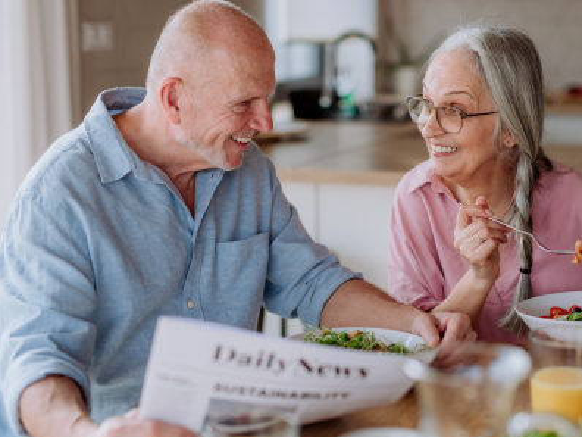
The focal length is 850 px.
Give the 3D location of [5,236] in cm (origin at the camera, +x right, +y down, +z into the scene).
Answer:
(-43, 3, 131)

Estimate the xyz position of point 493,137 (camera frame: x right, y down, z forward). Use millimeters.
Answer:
(404, -161, 1685)

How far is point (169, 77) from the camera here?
1421 millimetres

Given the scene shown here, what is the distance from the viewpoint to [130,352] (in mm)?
1373

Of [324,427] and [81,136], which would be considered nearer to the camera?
[324,427]

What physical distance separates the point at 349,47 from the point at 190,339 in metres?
4.76

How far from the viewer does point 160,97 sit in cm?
143

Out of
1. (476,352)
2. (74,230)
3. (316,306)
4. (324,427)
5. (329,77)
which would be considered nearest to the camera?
(476,352)

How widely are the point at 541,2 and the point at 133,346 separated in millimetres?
4243

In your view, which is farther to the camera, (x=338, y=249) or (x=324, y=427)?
(x=338, y=249)

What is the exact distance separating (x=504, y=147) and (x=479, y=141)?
0.07 m

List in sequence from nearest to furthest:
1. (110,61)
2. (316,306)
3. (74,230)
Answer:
(74,230), (316,306), (110,61)

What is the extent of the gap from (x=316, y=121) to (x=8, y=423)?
282 centimetres

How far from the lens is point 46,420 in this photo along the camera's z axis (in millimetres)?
1066

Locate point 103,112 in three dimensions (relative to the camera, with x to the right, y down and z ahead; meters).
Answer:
(-0.31, -0.18, 1.43)

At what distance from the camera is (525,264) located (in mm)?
1667

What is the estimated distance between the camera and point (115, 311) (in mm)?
1349

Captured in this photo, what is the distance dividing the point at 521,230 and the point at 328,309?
0.40 metres

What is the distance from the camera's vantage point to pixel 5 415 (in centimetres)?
132

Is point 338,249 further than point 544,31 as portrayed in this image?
No

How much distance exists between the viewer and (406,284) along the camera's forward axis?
1723mm

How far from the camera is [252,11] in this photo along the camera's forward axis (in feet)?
14.4

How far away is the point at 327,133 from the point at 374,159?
80 centimetres
